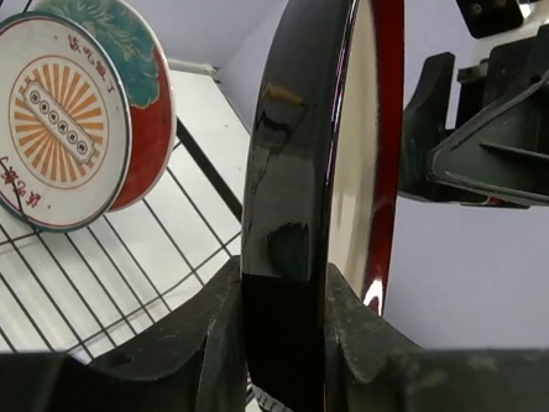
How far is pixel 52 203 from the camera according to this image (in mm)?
478

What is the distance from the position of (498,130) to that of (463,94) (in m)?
0.100

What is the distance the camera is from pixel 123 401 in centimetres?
4.6

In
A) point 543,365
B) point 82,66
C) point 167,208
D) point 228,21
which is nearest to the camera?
point 543,365

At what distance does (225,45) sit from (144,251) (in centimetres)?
52.7

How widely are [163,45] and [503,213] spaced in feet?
2.121

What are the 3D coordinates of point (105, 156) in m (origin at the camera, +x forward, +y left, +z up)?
(0.447, 0.152, 0.045)

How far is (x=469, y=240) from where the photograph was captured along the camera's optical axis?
803 mm

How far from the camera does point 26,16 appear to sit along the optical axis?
0.438 m

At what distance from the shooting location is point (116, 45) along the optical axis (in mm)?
469

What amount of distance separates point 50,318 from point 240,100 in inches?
25.83

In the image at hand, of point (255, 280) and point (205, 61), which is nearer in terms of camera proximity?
point (255, 280)

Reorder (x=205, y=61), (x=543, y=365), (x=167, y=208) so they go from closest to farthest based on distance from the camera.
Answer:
(x=543, y=365)
(x=167, y=208)
(x=205, y=61)

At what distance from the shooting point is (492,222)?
0.781 metres

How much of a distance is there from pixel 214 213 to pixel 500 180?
52.5 centimetres

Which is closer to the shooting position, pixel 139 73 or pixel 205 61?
pixel 139 73

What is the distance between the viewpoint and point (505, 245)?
77.5 centimetres

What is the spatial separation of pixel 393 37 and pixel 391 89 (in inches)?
1.15

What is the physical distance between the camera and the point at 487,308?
0.801 metres

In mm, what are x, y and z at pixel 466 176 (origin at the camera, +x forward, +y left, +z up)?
(229, -93, 14)

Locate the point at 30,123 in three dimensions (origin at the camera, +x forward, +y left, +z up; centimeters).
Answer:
(47.8, 23.4, 8.0)

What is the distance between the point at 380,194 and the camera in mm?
276

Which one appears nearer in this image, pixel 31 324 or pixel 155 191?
pixel 31 324
